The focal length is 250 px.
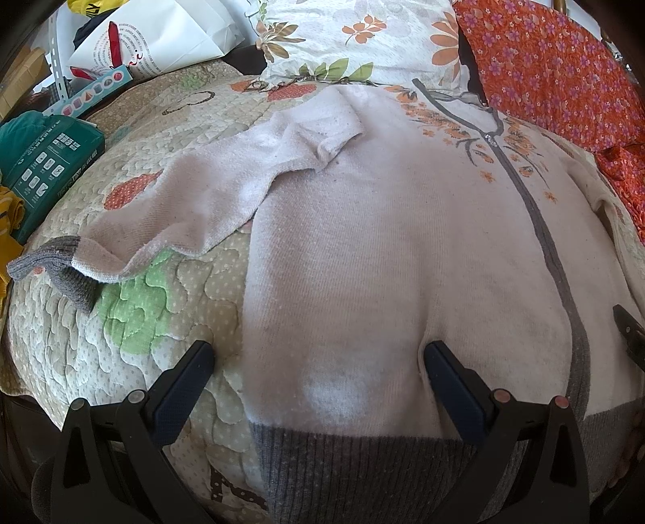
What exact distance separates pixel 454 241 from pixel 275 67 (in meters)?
0.44

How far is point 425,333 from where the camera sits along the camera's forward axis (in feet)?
0.35

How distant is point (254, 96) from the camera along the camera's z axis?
1.076ft

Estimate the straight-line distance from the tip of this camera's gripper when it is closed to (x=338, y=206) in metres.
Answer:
0.08

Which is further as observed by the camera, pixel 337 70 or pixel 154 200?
pixel 337 70

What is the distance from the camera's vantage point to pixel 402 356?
0.333 feet

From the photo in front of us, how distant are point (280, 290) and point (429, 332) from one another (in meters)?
0.07

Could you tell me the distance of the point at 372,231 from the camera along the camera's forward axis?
0.14 meters

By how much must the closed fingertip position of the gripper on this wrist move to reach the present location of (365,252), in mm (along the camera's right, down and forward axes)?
(26, -45, 4)

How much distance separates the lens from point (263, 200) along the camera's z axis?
15.6 cm

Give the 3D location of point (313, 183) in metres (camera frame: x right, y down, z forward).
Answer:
(-0.004, -0.063, 0.173)

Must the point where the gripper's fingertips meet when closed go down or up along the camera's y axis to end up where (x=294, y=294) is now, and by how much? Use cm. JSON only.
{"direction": "up", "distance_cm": 2.3}

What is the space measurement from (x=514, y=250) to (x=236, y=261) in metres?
0.18

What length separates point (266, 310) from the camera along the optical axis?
114 mm

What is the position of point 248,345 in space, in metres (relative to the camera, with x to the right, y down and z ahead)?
(-0.031, 0.034, 0.104)

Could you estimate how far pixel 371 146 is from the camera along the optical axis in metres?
0.21

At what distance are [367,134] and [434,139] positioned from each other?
2.94 inches

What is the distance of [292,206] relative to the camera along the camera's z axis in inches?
6.06

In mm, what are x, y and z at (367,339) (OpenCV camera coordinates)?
(22, 31, 107)

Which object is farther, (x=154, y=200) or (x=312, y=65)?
(x=312, y=65)

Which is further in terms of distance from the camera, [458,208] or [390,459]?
[458,208]

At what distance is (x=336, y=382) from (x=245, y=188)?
0.488 feet

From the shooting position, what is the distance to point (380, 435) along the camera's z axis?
0.08 metres

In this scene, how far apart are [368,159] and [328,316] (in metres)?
0.15

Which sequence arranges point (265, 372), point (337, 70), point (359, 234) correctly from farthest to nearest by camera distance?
point (337, 70) → point (359, 234) → point (265, 372)

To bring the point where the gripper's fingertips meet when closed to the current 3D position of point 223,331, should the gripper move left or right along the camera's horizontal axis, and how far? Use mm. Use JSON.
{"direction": "left", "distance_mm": 46}

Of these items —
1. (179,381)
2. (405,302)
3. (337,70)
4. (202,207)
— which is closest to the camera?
(179,381)
